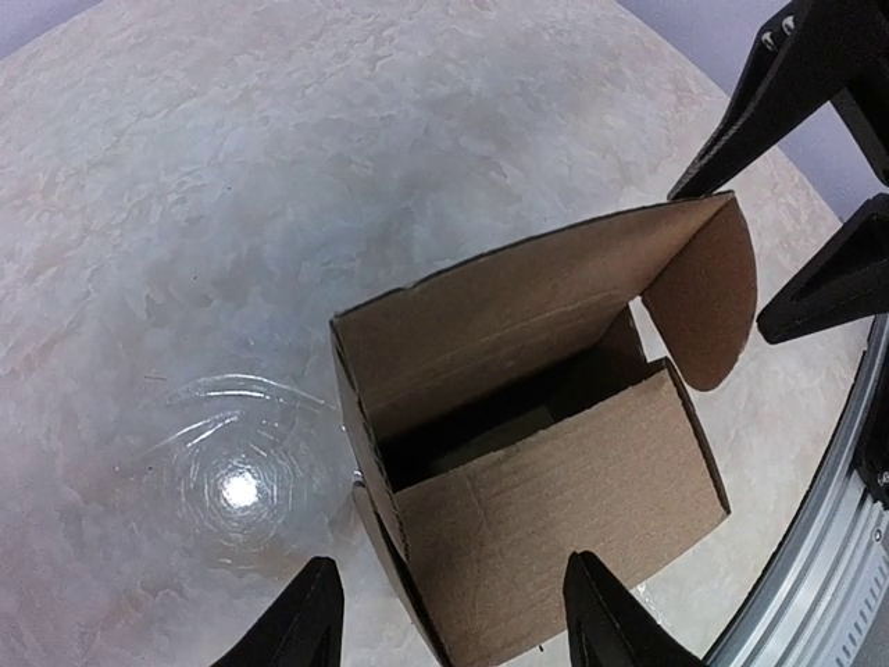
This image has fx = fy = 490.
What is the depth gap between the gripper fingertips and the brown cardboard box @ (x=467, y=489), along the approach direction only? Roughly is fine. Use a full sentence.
In the gripper's forward direction, the gap from the tips to the brown cardboard box @ (x=467, y=489) measures 4 centimetres.
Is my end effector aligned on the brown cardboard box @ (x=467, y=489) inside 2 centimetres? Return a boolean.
True
